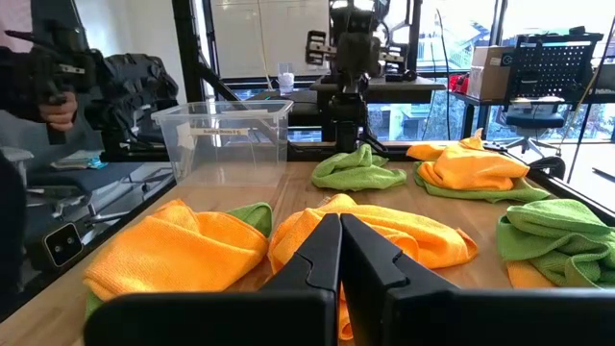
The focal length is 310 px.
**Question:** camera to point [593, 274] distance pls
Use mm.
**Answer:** Roughly 290 millimeters from the viewpoint.

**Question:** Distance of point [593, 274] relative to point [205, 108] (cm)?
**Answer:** They're about 70.4 centimeters apart.

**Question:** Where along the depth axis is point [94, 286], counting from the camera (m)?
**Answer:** Approximately 0.290 meters.

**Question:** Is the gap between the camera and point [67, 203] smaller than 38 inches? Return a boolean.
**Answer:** False

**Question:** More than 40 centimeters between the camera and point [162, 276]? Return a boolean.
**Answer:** False

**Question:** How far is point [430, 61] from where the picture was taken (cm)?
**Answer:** Roughly 327.5 centimeters.

